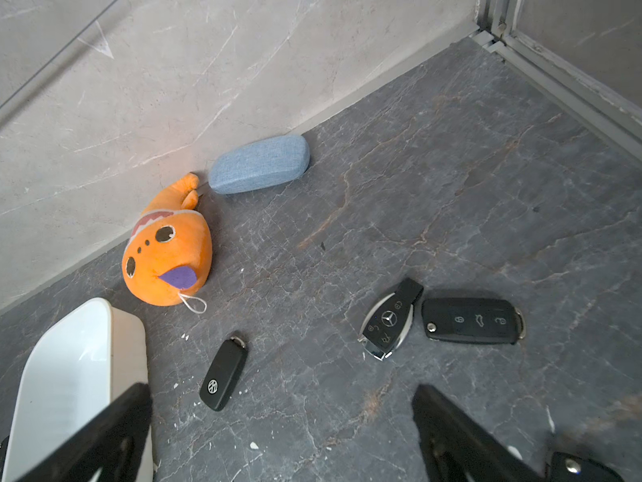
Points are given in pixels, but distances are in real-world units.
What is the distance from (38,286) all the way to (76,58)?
19.59 inches

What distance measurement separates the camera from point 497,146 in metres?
0.297

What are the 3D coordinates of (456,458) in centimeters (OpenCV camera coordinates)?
(3.6, 5.5, 7.9)

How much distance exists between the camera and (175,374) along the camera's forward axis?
308 millimetres

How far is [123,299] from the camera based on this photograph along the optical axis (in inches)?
15.18

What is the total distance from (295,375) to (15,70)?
1.433ft

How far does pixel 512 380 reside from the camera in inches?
8.72

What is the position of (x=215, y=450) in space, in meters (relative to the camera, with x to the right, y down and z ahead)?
(-0.107, 0.198, 0.260)

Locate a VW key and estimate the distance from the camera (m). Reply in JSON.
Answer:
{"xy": [223, 373], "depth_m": 0.273}

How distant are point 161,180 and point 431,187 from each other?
15.75 inches

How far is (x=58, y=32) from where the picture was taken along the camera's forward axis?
0.249 metres

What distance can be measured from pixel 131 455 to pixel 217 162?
0.362 meters

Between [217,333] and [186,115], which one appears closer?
[217,333]

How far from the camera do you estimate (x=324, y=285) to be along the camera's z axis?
295 millimetres

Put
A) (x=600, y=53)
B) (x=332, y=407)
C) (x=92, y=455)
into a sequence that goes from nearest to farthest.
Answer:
1. (x=92, y=455)
2. (x=332, y=407)
3. (x=600, y=53)

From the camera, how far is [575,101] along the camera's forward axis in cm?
29.5

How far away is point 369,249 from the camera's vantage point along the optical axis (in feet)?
0.967

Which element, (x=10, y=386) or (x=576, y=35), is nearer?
(x=576, y=35)
